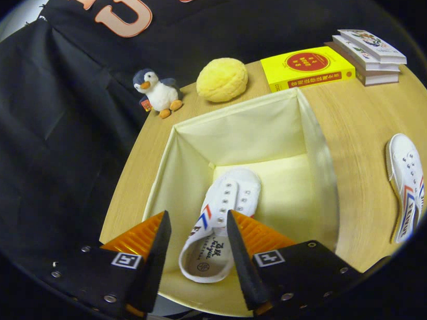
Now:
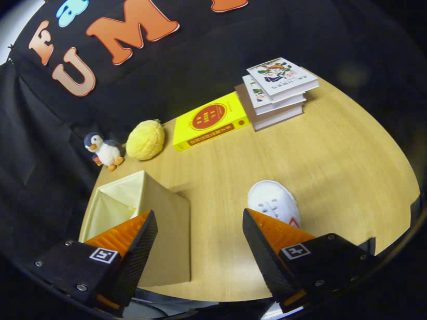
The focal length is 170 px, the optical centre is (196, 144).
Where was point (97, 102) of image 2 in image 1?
[149, 44]
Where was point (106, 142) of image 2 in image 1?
[162, 81]
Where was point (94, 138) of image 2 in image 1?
[148, 75]
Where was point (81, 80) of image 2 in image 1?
[133, 19]
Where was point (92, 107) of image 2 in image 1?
[141, 49]
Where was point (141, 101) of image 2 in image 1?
[209, 43]
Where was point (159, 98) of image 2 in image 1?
[231, 41]
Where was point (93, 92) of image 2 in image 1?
[146, 30]
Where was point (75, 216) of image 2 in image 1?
[103, 176]
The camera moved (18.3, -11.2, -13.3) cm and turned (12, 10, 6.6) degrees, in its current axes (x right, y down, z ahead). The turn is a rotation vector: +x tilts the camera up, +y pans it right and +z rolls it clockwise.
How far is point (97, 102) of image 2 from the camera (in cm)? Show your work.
Same point in image 1: (149, 44)
Lens distortion: too large to triangulate
Depth by eye ≈ 88.1 cm
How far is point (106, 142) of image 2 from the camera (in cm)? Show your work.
Same point in image 1: (162, 81)
Lens distortion: too large to triangulate
Depth by eye ≈ 75.4 cm
